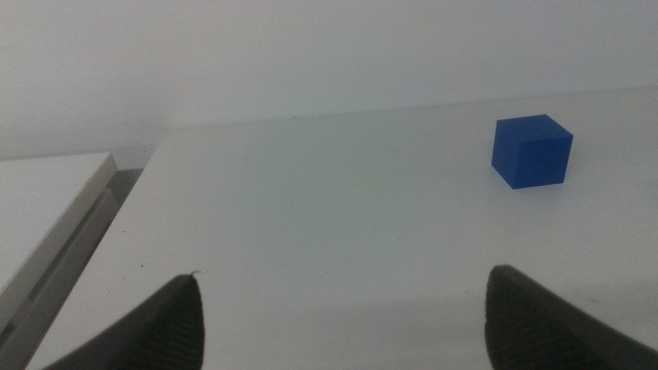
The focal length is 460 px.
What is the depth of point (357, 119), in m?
0.596
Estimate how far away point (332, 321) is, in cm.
32.0
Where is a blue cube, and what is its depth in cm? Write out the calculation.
Pixel: (533, 140)
Opposite edges: (493, 155), (569, 147)
Span in the image = sqrt((569 - 493)**2 + (155 - 147)**2) = 76 px
Real span ~ 6.7 cm
Depth = focal length * real span / span in the image = 460 * 6.7 / 76 = 40.6 cm
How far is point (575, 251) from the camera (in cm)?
36.0
